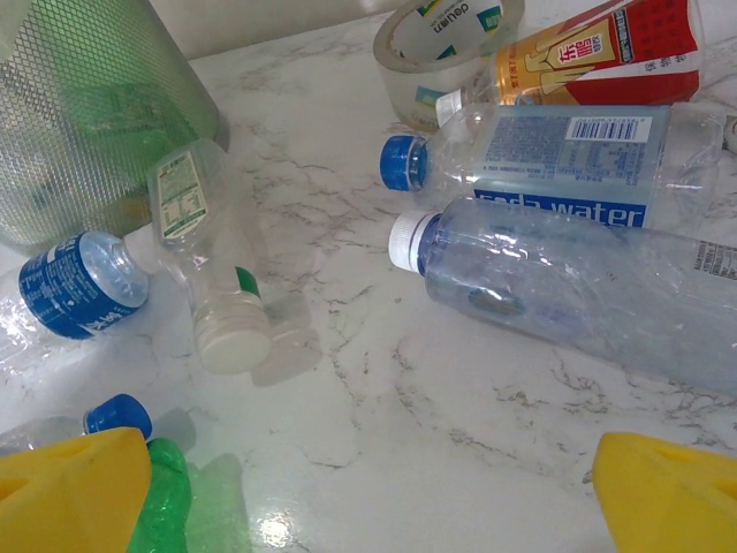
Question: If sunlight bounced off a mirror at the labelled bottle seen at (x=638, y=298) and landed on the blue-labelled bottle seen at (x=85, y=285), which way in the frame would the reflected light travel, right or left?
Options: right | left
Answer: left

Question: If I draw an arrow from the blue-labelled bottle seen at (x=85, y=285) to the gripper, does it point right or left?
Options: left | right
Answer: right

